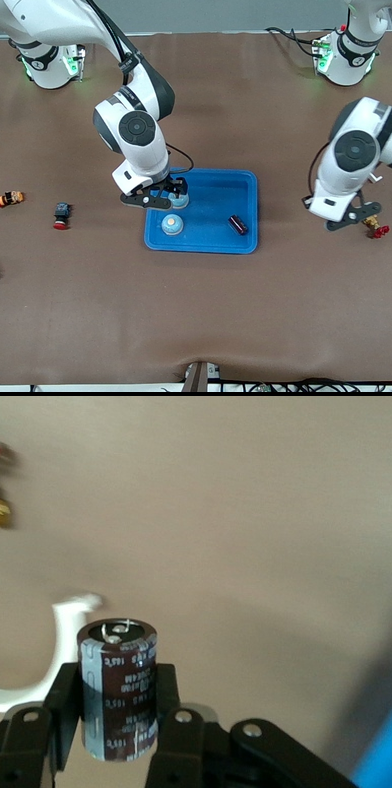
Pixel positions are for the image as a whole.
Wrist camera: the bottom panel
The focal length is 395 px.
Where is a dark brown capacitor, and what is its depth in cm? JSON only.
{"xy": [117, 684], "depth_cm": 13.9}
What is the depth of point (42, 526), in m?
0.333
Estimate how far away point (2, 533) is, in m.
0.343
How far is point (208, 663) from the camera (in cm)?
32.1
